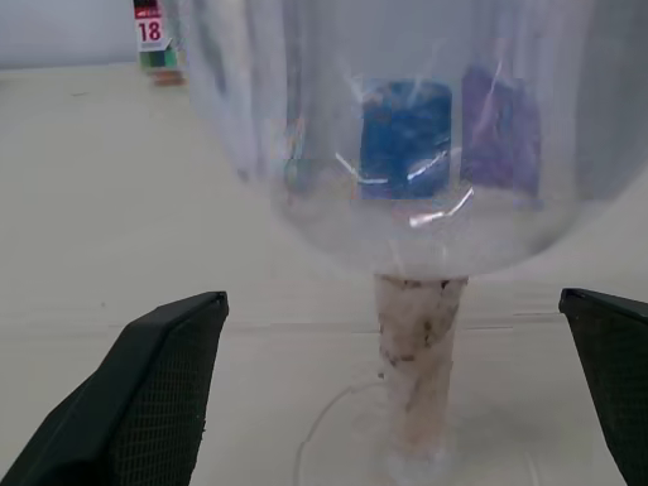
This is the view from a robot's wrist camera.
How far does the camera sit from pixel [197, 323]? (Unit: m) I'd say 0.086 m.
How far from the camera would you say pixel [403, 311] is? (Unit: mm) Somewhere near 93 mm.
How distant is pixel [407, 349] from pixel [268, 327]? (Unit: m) I'd say 0.098 m.
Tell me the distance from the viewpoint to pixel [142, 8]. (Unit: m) It's 0.425 m away.
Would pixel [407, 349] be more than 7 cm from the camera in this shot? Yes.
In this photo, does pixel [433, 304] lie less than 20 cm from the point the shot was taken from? Yes.
